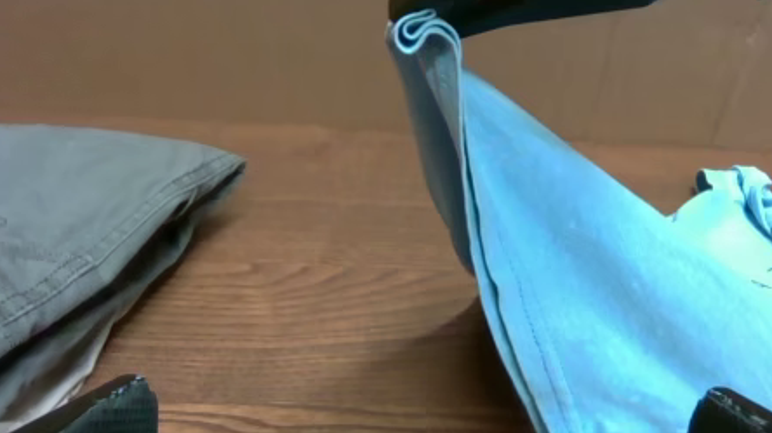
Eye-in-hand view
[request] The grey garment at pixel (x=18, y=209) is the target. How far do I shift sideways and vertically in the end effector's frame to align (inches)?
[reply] left: 8.9 in, then down: 2.5 in
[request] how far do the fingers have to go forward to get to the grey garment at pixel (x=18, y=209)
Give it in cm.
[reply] 20.4 cm
